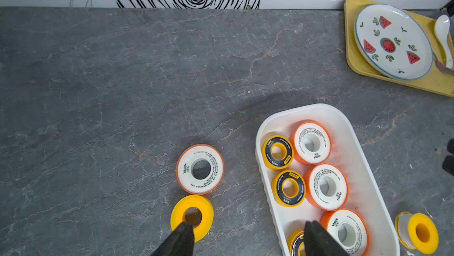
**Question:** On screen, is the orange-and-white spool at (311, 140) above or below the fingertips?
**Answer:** above

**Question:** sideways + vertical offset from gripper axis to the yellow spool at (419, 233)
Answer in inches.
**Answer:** right: 11.7 / down: 7.8

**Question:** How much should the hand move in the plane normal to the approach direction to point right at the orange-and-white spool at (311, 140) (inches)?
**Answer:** right: 4.5 / down: 2.8

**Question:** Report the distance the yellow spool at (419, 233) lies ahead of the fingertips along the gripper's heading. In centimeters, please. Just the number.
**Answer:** 13.1

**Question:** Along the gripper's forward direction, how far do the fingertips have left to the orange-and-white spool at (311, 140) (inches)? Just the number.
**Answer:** 8.3

